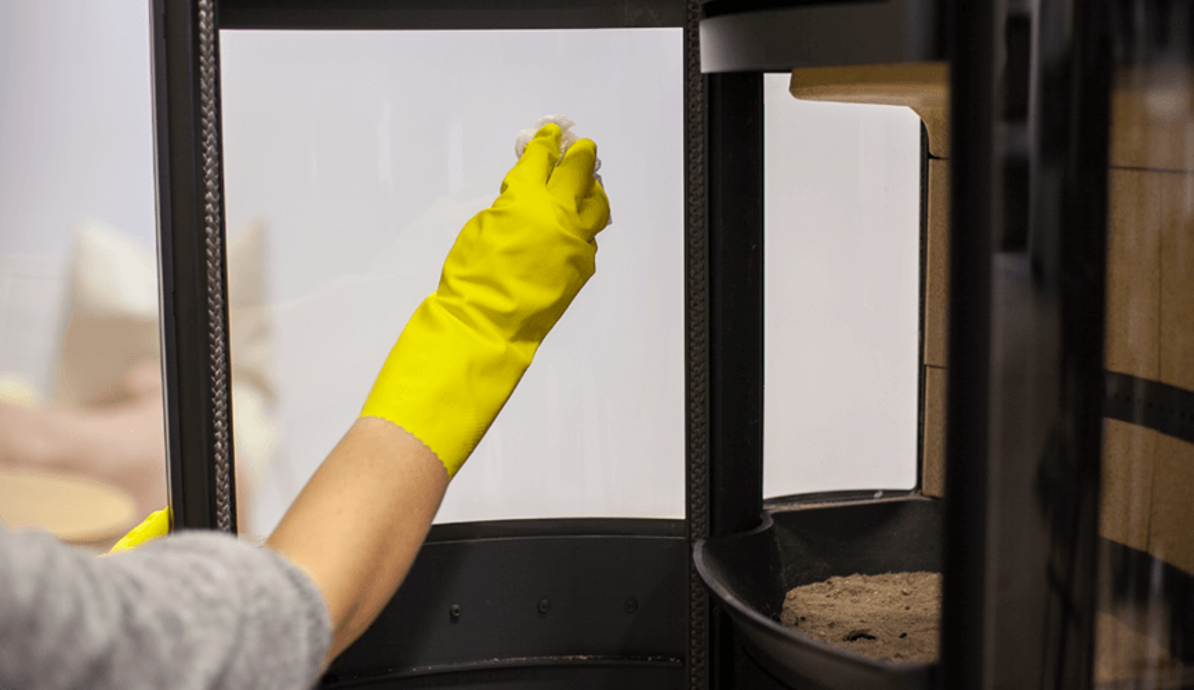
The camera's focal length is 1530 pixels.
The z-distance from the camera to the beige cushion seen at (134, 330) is 9ft.
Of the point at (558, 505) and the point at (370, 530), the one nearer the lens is the point at (370, 530).
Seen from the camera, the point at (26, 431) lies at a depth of 9ft.
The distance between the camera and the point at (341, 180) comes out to 10ft.
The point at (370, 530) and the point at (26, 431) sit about 3ft from each other.
